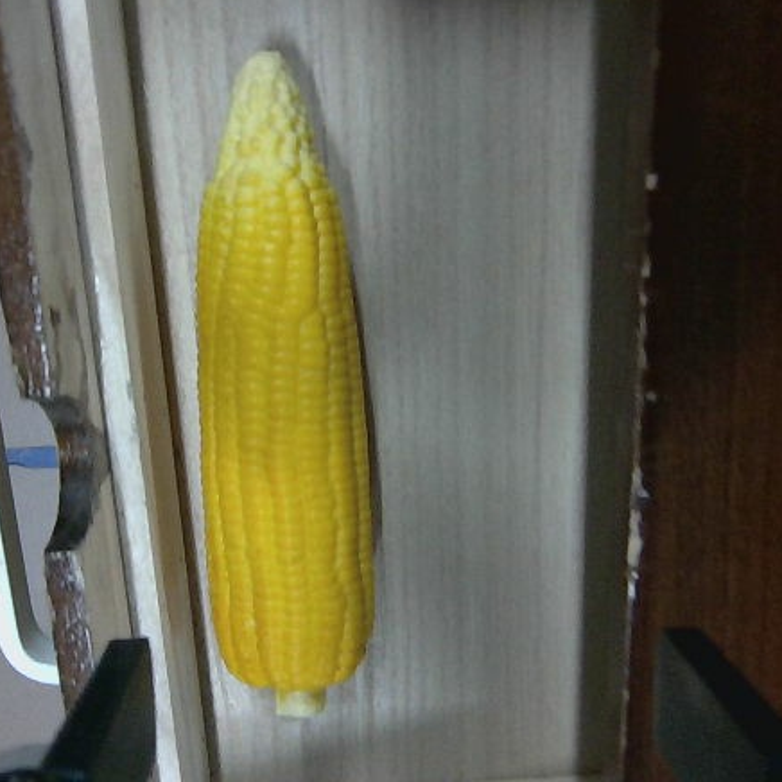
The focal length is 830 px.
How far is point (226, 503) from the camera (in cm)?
22.0
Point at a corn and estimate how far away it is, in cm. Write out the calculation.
Position in the image: (282, 379)
Endpoints: (199, 387), (363, 380)
Span in the image = sqrt((363 - 199)**2 + (387 - 380)**2) = 164 px
Actual span ~ 4.4 cm
Distance from the camera = focal length * actual span / span in the image = 830 * 4.4 / 164 = 22.3 cm
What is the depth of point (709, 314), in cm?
19.0
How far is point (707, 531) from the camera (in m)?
0.20
